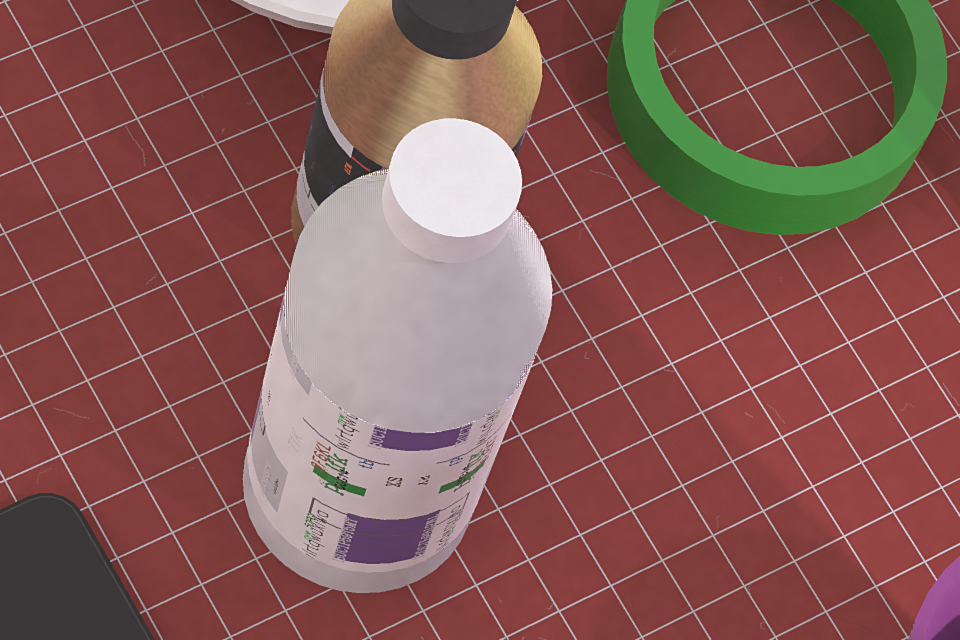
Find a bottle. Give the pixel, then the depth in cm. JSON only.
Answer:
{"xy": [397, 362], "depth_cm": 82.8}

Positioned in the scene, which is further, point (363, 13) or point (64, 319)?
point (64, 319)

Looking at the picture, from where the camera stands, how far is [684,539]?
3.164 feet

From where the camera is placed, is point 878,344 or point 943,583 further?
point 878,344

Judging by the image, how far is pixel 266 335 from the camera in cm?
97.2

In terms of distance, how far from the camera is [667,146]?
3.259 feet

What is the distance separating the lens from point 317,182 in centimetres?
94.6

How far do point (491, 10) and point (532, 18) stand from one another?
15.5cm

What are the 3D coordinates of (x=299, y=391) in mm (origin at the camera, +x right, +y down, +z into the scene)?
(-43, 17, 862)

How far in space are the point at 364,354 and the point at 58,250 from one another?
6.71 inches

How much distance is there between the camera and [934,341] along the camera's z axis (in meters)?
1.00

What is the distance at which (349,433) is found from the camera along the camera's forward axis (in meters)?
0.86

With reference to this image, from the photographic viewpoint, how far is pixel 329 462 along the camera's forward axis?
877mm

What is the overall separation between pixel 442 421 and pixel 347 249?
0.164 feet

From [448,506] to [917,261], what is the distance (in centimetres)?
18.3

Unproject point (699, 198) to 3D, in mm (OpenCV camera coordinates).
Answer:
(61, -34, 1002)

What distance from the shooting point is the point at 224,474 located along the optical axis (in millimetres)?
952

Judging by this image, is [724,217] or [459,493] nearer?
[459,493]
